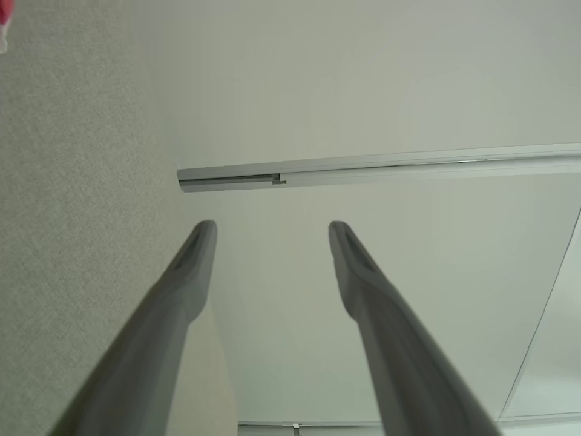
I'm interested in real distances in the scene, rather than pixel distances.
The spot at column 88, row 231 and the spot at column 322, row 118 sit about twenty-one inches from each other.
Given the spot at column 412, row 264 and the spot at column 86, row 358, the farther one from the lens is the spot at column 412, row 264.
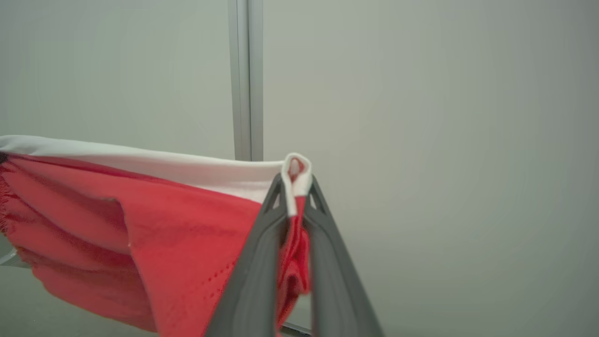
The spot at column 370, row 182 and the pale wall near column 444, row 116 sit about seven inches from each other.
